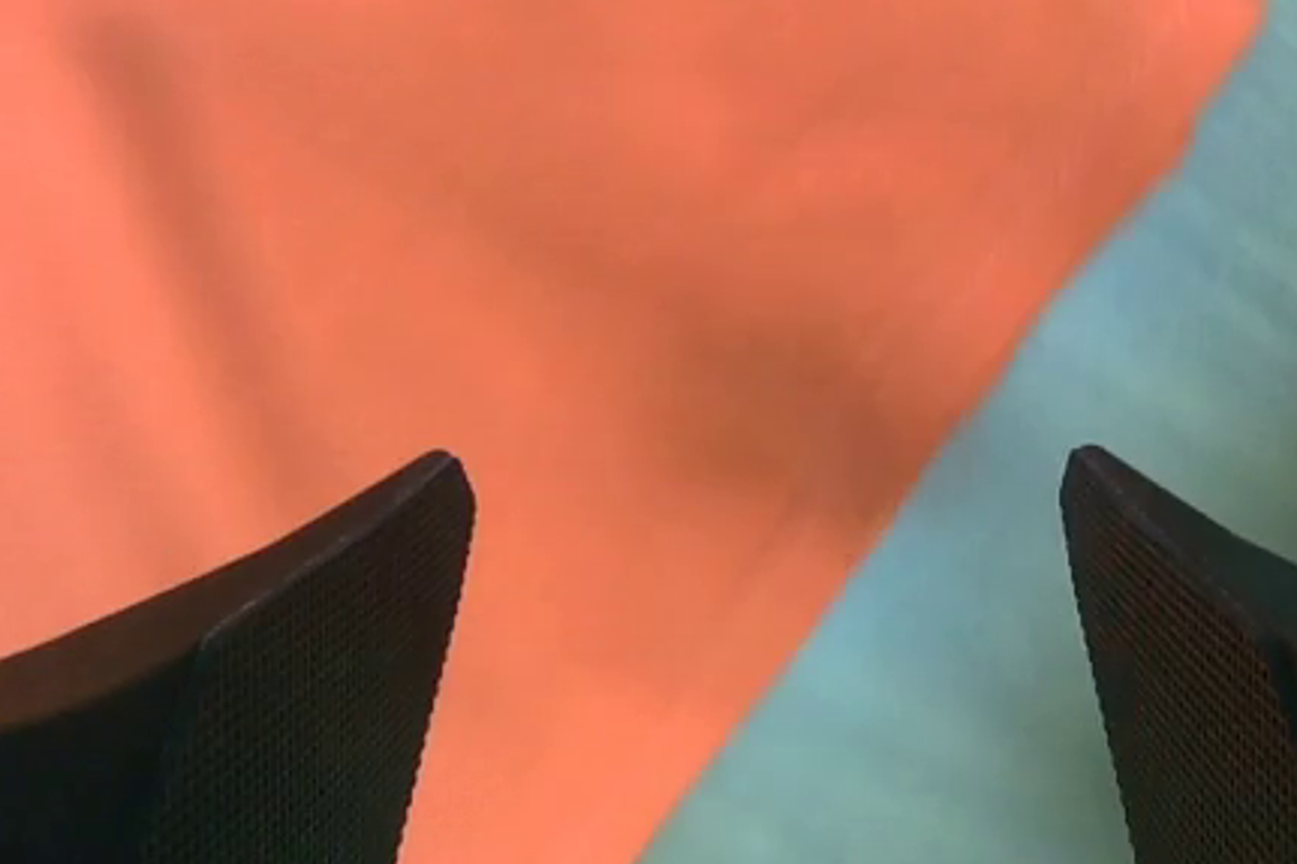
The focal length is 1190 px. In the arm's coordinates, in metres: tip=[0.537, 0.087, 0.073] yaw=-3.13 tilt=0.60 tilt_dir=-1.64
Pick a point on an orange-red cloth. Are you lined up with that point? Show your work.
Orange-red cloth: pixel (528, 34)
Going straight down, the gripper lands at: (756, 345)
Gap right in the image ~ -0.035 m
Gap up in the image ~ 0.052 m
Image right, in the arm's axes = (cos(yaw), sin(yaw)) = (cos(-3.13), sin(-3.13)) = (-1.000, -0.012)
Image up, in the arm's axes = (-sin(yaw), cos(yaw)) = (0.012, -1.000)
Move = gap right * image right + gap up * image up = -0.035 * (-1.000, -0.012) + 0.052 * (0.012, -1.000) = (0.036, -0.052) m
New position = tip + move = (0.537, 0.087) + (0.036, -0.052) = (0.573, 0.035) m
Length of the move = sqrt(0.036**2 + (-0.052)**2) = 0.063 m
Lined up (within 0.02 m)? 0.063 >= 0.02, so no
